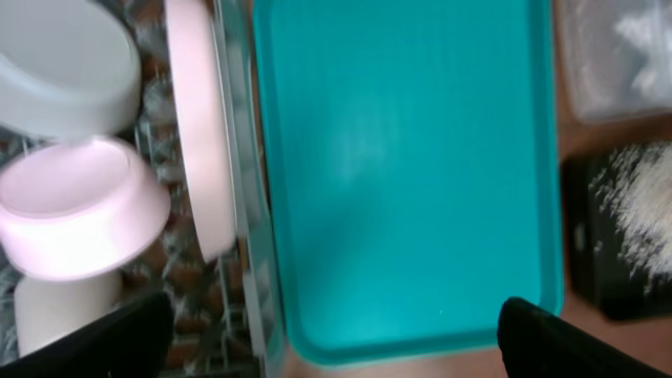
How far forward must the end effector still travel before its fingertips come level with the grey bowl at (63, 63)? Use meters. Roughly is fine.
0.18 m
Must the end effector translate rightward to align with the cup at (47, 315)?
no
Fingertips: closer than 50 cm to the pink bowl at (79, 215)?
yes
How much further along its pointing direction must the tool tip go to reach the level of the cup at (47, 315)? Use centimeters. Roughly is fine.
11 cm
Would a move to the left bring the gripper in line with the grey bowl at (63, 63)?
yes
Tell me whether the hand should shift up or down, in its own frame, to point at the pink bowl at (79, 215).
down
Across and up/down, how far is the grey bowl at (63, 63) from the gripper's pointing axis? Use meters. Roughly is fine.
0.19 m to the left / 0.05 m up
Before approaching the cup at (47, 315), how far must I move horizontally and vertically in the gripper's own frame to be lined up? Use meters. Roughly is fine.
0.21 m to the left / 0.12 m down
